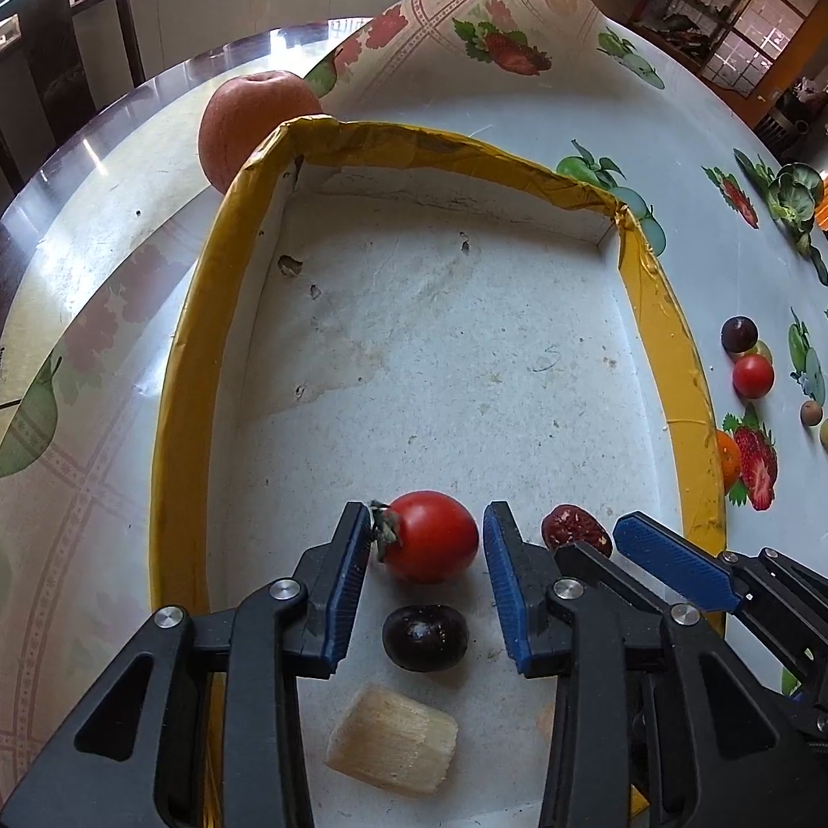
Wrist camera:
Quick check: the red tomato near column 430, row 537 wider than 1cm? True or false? true
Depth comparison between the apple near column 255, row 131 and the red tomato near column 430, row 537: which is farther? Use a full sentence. Between the apple near column 255, row 131 and the red tomato near column 430, row 537, the more distant from the lens is the apple.
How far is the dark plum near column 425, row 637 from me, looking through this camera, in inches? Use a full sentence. The dark plum near column 425, row 637 sits 4.2in from the camera.
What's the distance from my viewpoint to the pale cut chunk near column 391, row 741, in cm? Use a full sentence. The z-distance from the camera to the pale cut chunk near column 391, row 741 is 8.3cm.
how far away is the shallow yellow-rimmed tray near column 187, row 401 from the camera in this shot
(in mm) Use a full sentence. In camera coordinates, the shallow yellow-rimmed tray near column 187, row 401 has a depth of 94mm.
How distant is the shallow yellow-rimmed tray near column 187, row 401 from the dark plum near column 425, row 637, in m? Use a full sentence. The dark plum near column 425, row 637 and the shallow yellow-rimmed tray near column 187, row 401 are 0.096m apart.
